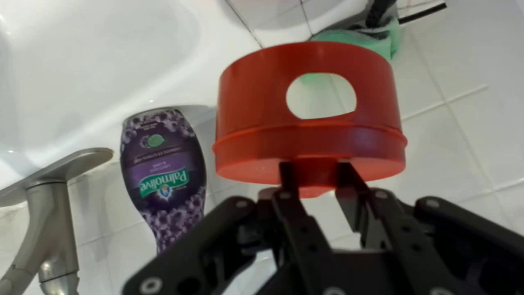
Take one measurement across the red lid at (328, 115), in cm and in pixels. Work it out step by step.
True size ≈ 9.7 cm
Opposite edges: (216, 134), (397, 104)
Size in the image = √((397 - 216)² + (134 - 104)²) = 183 px
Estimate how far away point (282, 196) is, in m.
0.126
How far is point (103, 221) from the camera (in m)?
0.504
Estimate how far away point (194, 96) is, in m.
0.391
